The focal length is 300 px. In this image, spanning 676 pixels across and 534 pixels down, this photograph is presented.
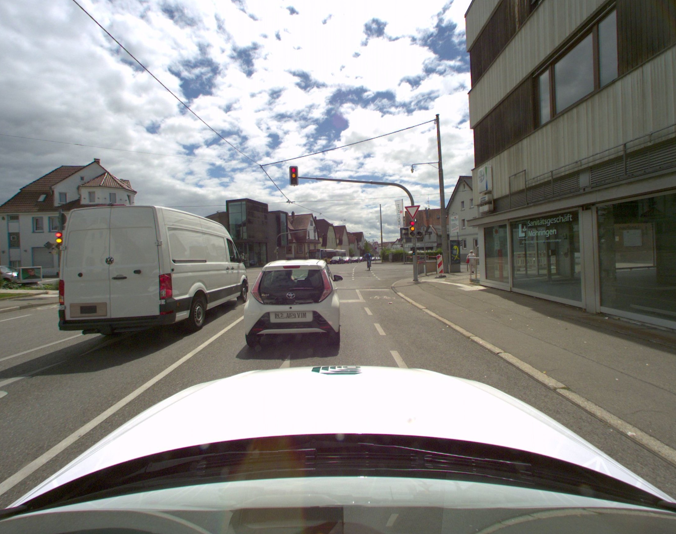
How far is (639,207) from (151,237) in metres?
19.2

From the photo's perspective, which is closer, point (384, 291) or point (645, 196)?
point (645, 196)

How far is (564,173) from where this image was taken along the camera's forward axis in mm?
6950

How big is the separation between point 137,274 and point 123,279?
26cm

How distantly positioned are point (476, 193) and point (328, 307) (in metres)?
9.15

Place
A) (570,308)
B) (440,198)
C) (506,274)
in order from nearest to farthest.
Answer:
(570,308) < (506,274) < (440,198)

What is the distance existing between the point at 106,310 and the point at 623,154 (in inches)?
384

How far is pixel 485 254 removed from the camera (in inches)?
447

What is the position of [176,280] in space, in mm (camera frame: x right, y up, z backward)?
(-3057, -242, -5570)

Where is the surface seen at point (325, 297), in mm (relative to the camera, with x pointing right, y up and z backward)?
(-219, -497, -5003)

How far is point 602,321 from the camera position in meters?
5.83

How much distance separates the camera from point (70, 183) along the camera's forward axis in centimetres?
3415

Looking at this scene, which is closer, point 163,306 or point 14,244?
point 163,306

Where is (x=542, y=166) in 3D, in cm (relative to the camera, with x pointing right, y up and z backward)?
(526, 256, -770)

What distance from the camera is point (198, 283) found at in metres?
6.40

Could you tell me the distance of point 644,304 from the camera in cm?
576

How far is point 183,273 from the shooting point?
5.79 metres

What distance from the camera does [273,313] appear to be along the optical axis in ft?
16.2

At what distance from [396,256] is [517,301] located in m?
39.7

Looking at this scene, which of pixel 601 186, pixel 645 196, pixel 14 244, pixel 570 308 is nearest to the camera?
pixel 645 196

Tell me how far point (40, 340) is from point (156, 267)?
3.38 metres

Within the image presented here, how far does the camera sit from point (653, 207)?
30.5 ft
